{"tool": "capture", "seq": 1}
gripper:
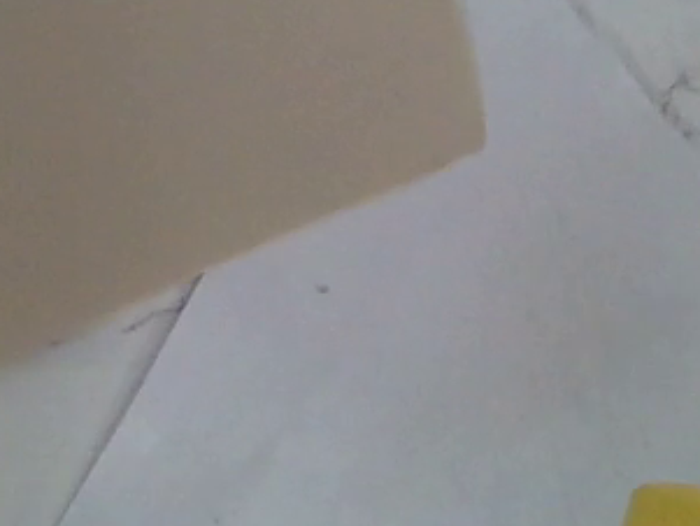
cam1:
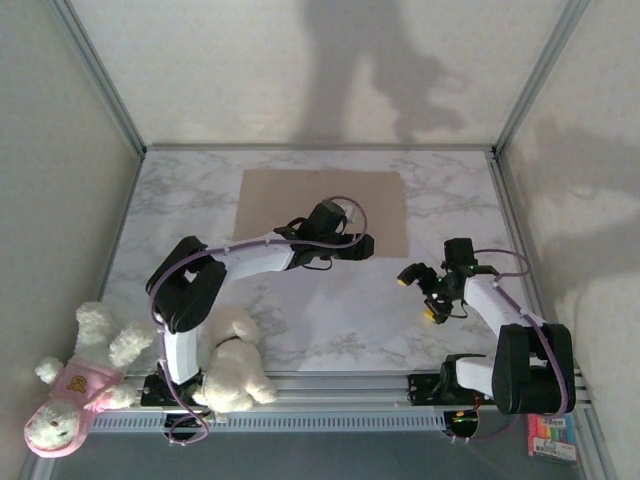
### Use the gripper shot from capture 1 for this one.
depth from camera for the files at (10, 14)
16.2 cm

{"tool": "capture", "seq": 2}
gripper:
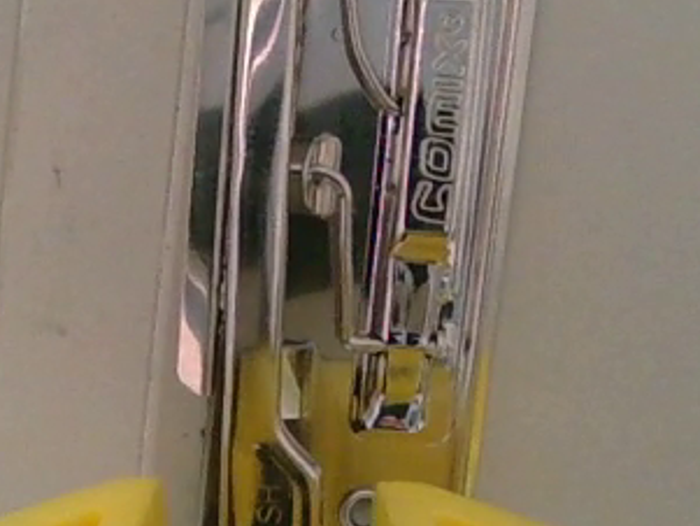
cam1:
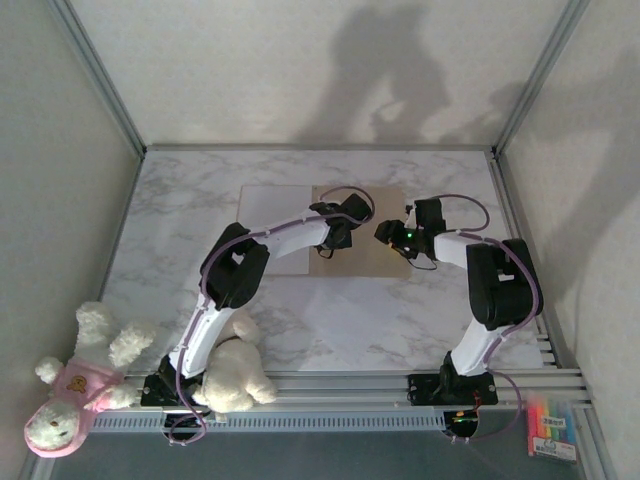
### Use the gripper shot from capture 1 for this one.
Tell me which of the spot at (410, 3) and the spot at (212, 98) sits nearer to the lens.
The spot at (212, 98)

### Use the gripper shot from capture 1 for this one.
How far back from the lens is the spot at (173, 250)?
18.0 cm

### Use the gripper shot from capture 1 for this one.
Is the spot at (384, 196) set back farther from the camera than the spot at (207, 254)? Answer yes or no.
Yes

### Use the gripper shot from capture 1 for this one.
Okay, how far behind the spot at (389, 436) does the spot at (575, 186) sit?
4.9 cm

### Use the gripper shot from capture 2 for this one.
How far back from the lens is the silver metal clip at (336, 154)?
9.6 cm

